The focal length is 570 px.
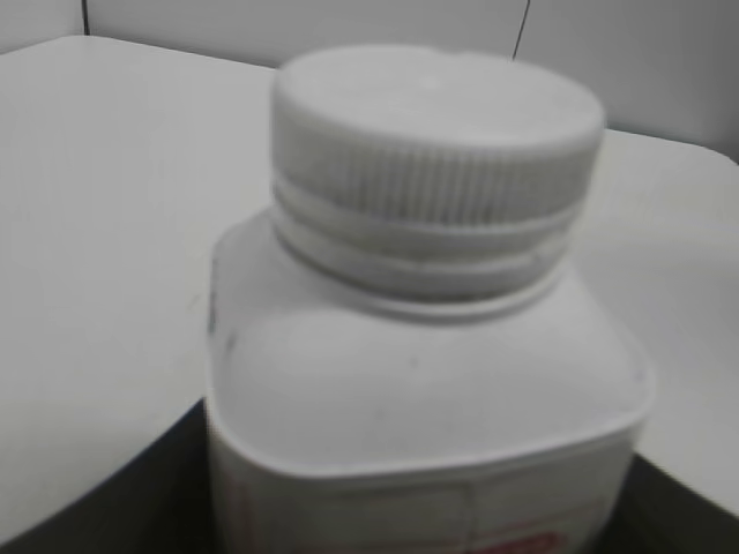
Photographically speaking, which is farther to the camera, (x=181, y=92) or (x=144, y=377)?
(x=181, y=92)

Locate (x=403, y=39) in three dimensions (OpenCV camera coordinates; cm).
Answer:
(2.8, -18.1, 47.3)

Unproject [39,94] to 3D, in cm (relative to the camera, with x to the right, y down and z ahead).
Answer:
(-21.9, -10.9, 38.1)

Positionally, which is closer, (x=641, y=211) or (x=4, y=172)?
(x=4, y=172)

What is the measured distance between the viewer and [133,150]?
326 mm

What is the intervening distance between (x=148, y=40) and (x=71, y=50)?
0.07 meters

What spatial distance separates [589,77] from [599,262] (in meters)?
0.23

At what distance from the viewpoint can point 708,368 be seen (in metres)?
0.22

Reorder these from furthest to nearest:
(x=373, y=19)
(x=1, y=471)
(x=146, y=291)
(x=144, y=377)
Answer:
(x=373, y=19) → (x=146, y=291) → (x=144, y=377) → (x=1, y=471)

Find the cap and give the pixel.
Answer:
[438,150]

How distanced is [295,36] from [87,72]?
167 mm

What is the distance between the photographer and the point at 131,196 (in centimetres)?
28.3

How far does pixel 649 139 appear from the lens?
445mm

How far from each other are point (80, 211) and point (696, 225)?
0.33 metres

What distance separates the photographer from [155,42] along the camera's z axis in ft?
1.69

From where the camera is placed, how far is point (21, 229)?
0.819 ft

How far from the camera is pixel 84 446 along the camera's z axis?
0.16 meters

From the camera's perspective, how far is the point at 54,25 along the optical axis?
0.49 m

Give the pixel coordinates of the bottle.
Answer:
(427, 403)
